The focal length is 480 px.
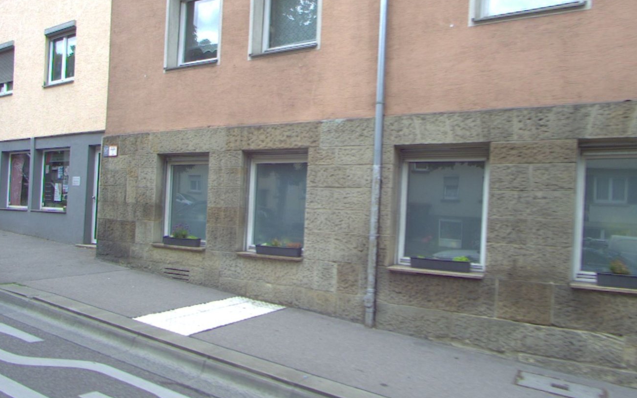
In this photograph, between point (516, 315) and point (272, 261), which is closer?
point (516, 315)

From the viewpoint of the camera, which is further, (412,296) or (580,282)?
(412,296)

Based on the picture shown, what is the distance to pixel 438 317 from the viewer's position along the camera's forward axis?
5920 millimetres

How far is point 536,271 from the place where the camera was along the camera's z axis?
5.45 metres

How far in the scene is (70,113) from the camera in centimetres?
1132

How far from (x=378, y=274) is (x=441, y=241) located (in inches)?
37.1

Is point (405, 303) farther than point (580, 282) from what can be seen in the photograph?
Yes

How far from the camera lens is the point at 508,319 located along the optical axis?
552 cm

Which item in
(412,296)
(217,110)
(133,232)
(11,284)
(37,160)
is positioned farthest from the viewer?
(37,160)

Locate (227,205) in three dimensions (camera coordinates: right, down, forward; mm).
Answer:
(-1449, 112, 7622)

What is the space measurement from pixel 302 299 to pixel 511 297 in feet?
9.19

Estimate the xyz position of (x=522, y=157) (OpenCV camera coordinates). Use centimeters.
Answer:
(233, -45, 560)

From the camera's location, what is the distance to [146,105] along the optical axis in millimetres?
8780

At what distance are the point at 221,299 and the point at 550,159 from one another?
4699 mm

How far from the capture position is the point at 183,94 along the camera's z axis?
329 inches

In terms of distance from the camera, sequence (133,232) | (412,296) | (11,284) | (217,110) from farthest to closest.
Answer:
(133,232)
(217,110)
(11,284)
(412,296)

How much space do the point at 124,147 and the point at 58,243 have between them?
4.02 m

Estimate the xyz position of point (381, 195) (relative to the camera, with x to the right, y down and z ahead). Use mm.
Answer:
(833, -48, 6390)

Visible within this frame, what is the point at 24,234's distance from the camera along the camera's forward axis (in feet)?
40.0

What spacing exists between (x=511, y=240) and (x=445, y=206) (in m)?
1.03

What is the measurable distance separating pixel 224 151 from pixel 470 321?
4432mm

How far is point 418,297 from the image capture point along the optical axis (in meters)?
6.06

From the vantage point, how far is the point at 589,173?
559cm
